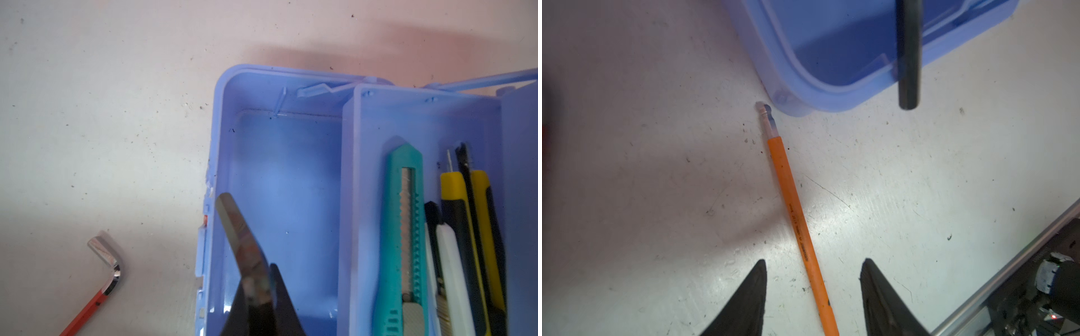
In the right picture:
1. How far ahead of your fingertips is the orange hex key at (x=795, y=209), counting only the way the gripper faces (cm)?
5
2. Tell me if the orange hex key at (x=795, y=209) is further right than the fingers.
No.
